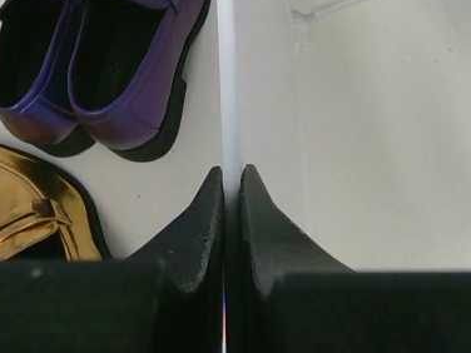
**Question:** Should a person facing the camera turn right to look at the purple shoe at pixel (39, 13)?
**Answer:** yes

**Question:** After a quarter turn clockwise of the image, which of the purple shoe or the gold loafer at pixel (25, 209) lies closer to the right edge?
**Answer:** the purple shoe

**Question:** With y measured downward from the top of the image, whose center has the lower y number, the gold loafer or the purple shoe?
**Answer:** the purple shoe

**Question:** Swinging the camera left or right: which one points it more away from the gold loafer?
**Answer:** right

**Question:** Would a person facing the camera need to reach to their right to get the gold loafer?
**Answer:** yes

